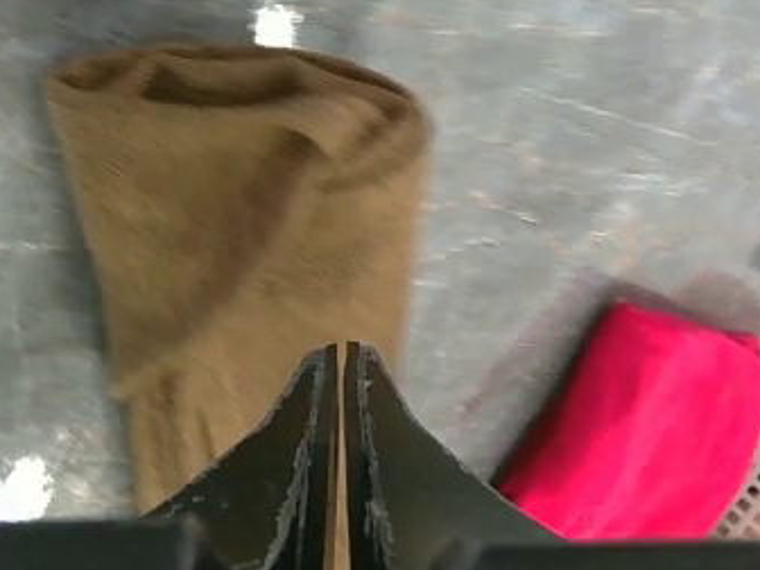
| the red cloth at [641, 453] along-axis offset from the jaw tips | 9.7 cm |
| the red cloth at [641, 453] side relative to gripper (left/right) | right |
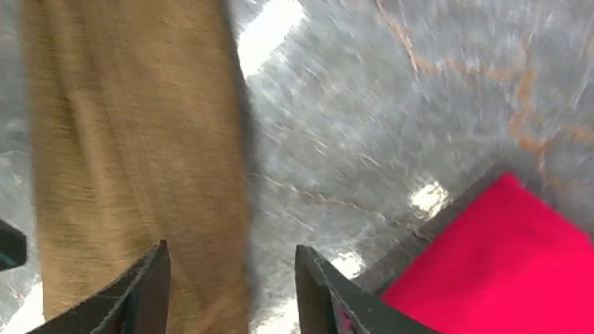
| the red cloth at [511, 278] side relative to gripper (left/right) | right |
